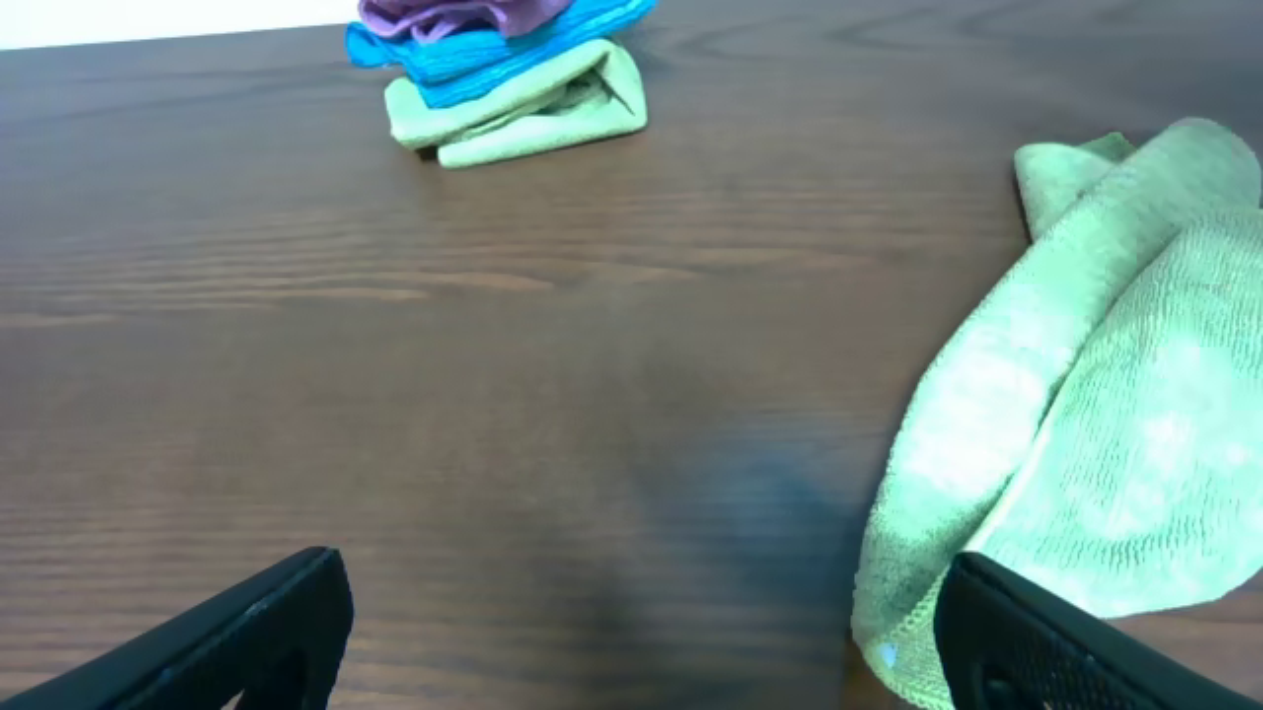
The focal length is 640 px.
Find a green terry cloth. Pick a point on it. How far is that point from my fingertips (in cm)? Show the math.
Where the fingertips would meet: at (629, 582), depth ≈ 9.5 cm
Green terry cloth: at (567, 105), depth ≈ 39.1 cm
Forward = object depth − fingertip depth = 39.1 − 9.5 = 29.6 cm
Right of the fingertips ≈ -4.1 cm
Down from the fingertips ≈ -18.7 cm
Total distance = √(forward² + right² + down²) = √(29.6² + (-4.1)² + (-18.7)²) = 35.3 cm
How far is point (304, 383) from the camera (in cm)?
28.6
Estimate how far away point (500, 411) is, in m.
0.269
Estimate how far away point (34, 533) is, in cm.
24.6
